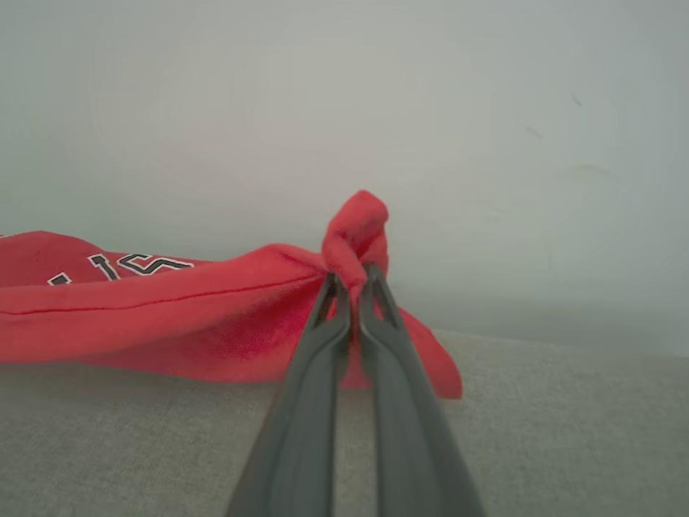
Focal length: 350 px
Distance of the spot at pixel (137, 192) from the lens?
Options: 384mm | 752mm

384mm

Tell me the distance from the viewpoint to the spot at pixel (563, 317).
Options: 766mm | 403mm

403mm

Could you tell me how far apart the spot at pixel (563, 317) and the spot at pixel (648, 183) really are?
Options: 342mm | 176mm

176mm

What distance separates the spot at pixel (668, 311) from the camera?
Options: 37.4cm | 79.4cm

37.4cm

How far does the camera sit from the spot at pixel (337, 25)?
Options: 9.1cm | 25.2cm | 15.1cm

25.2cm

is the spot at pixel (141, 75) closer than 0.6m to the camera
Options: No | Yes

Yes

